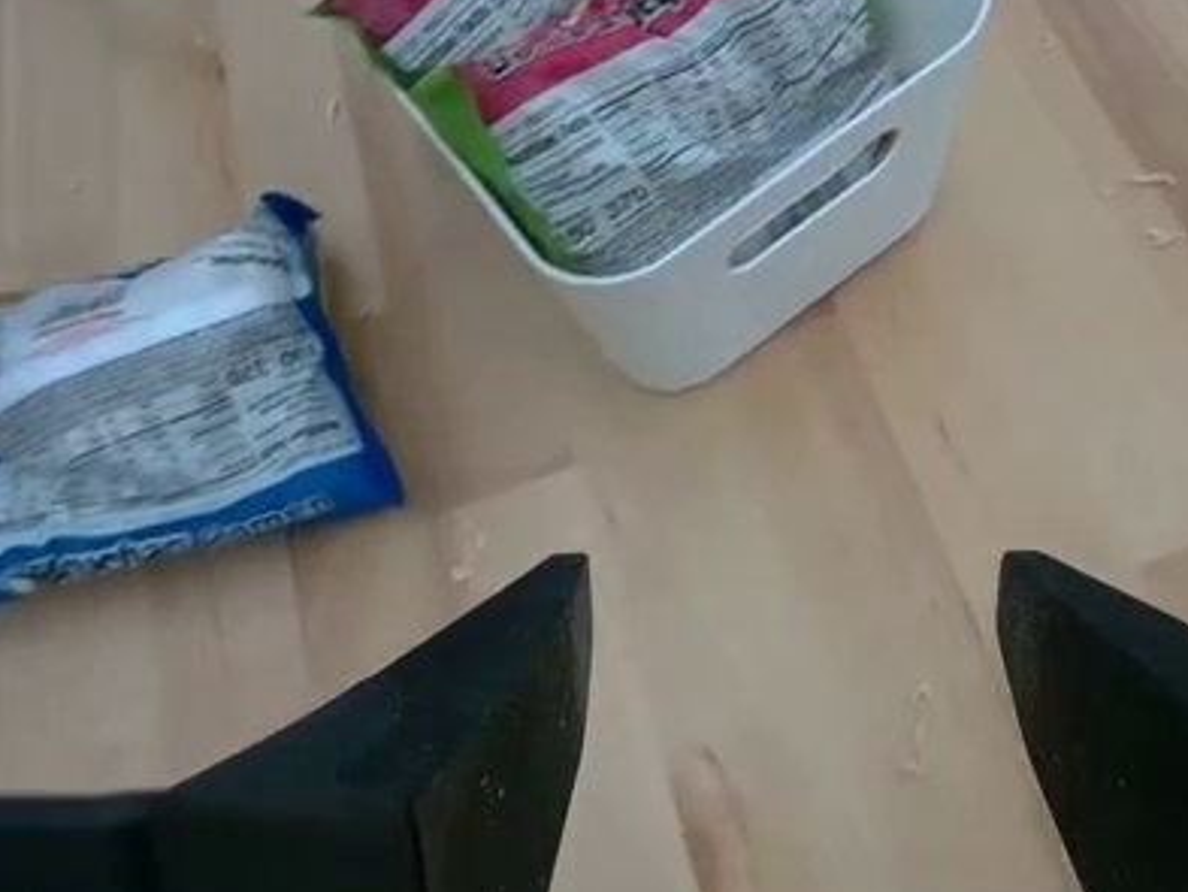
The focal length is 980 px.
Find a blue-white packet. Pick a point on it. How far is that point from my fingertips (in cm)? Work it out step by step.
Where the fingertips would meet: at (808, 585), depth ≈ 10.9 cm
Blue-white packet: at (155, 424), depth ≈ 28.3 cm
Ahead = object depth − fingertip depth = 28.3 − 10.9 = 17.4 cm
Right of the fingertips ≈ -17.2 cm
Down from the fingertips ≈ -1.7 cm
Distance = √(ahead² + right² + down²) = √(17.4² + (-17.2)² + (-1.7)²) = 24.5 cm
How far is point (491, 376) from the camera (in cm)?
31.2
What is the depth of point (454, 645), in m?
0.079
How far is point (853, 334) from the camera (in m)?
0.303
